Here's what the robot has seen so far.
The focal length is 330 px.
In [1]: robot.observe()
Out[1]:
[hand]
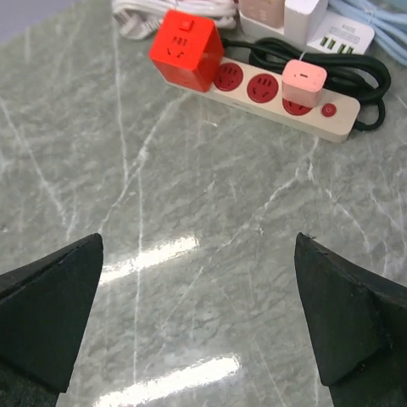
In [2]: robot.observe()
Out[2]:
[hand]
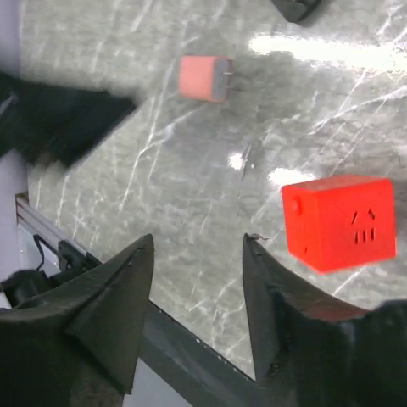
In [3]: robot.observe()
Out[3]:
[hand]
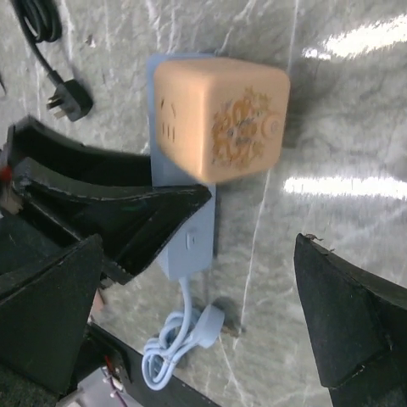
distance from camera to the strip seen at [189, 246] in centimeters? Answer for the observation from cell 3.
26.8 centimeters

